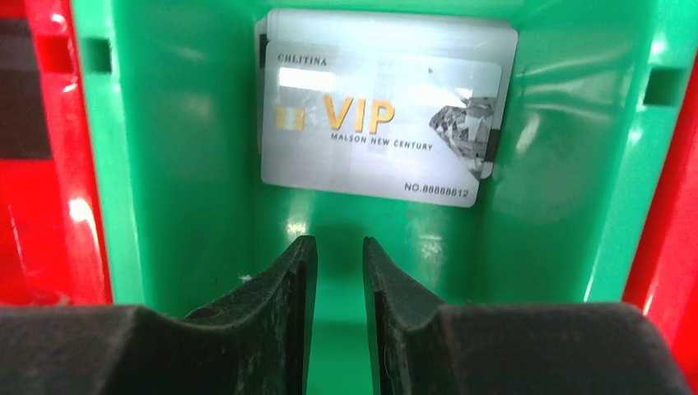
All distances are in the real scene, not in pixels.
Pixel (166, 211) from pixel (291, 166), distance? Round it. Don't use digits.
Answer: Two inches
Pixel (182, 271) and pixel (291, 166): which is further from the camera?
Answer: Pixel (291, 166)
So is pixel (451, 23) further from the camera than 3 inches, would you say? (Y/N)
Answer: Y
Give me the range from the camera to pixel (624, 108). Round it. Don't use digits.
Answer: Three inches
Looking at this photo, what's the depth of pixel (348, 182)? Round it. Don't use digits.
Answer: Six inches
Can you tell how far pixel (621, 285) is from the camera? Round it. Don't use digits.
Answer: Three inches
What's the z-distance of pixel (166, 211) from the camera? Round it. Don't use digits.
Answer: Four inches
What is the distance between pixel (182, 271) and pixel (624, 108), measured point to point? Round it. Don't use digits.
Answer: Four inches
